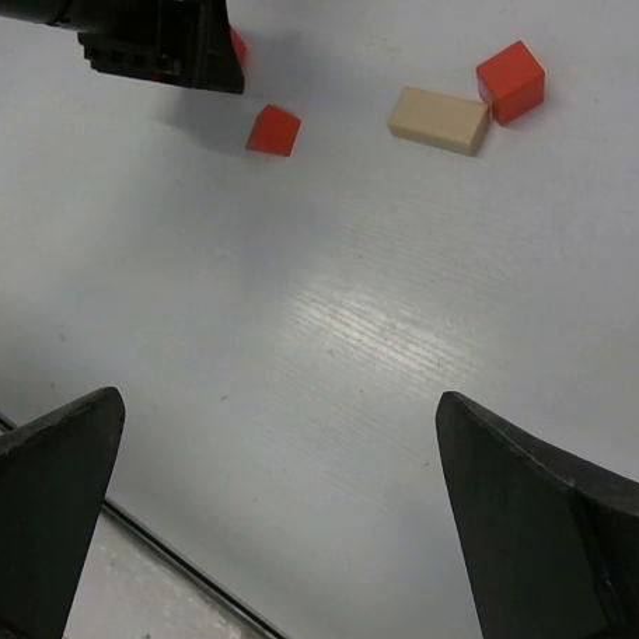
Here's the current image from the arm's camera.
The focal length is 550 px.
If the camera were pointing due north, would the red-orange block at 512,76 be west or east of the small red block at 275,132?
east

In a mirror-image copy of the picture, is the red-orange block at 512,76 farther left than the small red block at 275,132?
yes

